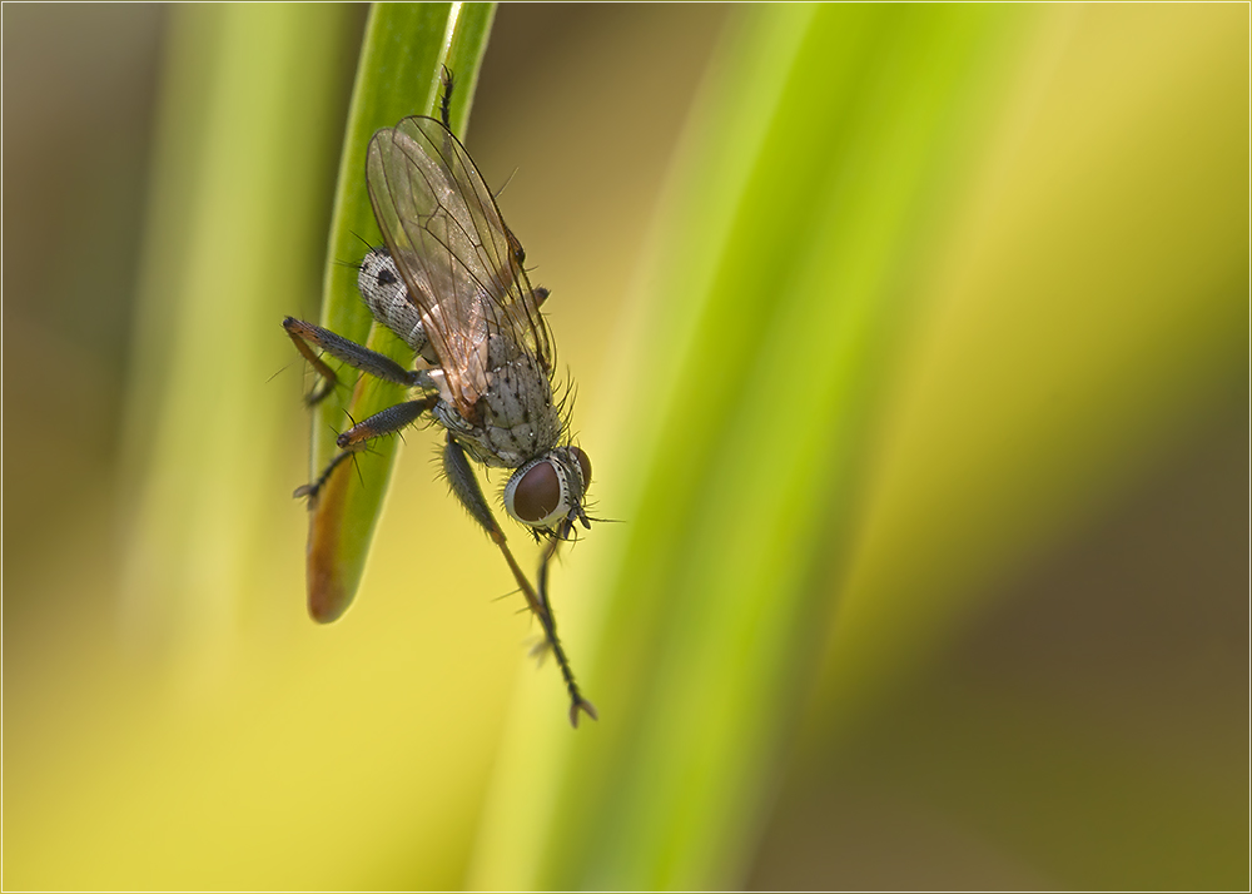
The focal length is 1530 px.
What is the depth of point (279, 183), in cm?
2.6
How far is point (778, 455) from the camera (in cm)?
2.4
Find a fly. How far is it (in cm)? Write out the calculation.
Location: (463, 349)
Endpoints: (388, 129), (574, 720)
Apparent size = sqrt((574 - 388)**2 + (720 - 129)**2) = 620 px
Actual size ~ 1.1 cm
Depth = focal length * actual size / apparent size = 1530 * 1.1 / 620 = 2.7 cm
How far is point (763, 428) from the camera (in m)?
0.02
